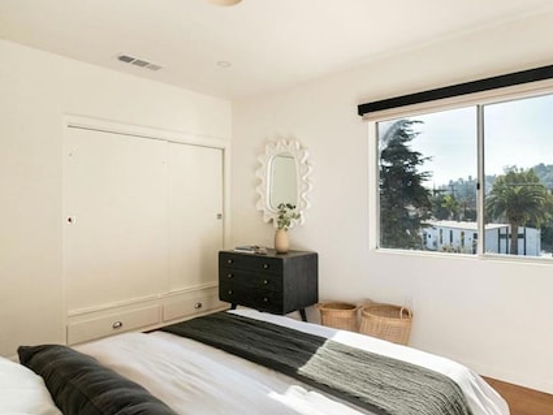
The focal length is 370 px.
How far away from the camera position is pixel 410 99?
113 inches

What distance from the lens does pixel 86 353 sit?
1.71 meters

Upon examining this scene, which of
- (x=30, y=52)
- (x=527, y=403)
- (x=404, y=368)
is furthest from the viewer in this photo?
(x=30, y=52)

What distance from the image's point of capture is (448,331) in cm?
268

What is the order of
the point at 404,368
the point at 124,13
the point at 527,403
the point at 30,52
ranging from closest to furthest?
the point at 404,368 < the point at 527,403 < the point at 124,13 < the point at 30,52

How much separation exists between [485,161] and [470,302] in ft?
3.45

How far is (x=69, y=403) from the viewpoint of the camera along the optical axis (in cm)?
114

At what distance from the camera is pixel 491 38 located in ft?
8.18

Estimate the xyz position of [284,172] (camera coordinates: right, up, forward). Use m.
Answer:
(0.10, 0.36, 3.87)

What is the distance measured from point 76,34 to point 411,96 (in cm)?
252

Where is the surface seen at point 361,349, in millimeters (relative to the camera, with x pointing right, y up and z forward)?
(393, -650, 1651)

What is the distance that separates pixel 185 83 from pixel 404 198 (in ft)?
7.99

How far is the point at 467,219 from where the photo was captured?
2694 mm

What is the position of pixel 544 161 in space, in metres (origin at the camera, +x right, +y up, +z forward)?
(1.84, 0.31, 2.34)

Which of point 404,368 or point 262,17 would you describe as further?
point 262,17

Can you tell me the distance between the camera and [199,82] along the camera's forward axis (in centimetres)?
381

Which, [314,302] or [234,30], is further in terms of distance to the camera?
[314,302]

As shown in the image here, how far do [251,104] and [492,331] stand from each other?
3225 millimetres

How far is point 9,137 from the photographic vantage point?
3040mm

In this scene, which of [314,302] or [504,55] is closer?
[504,55]

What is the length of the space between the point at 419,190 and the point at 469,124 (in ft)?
2.11

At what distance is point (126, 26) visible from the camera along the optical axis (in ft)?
8.89

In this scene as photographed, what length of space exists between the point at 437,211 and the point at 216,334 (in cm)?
198
